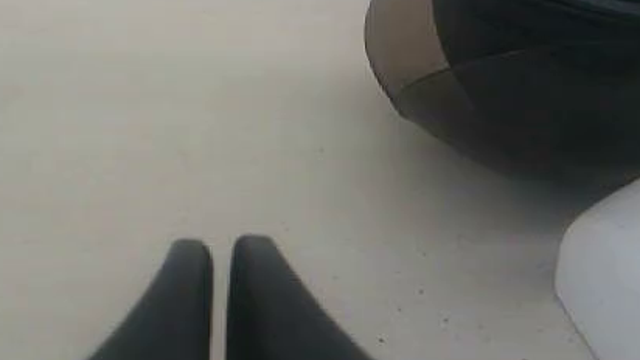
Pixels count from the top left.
**Question:** Should the end effector go left or right so it's aligned with the black helmet seen at 601,81? Reply in plain English.
**Answer:** Hmm, right.

**Question:** How far ahead, along the approach direction, is the black helmet seen at 601,81 from the gripper fingers? Reply in plain English.
**Answer:** Something like 21cm.

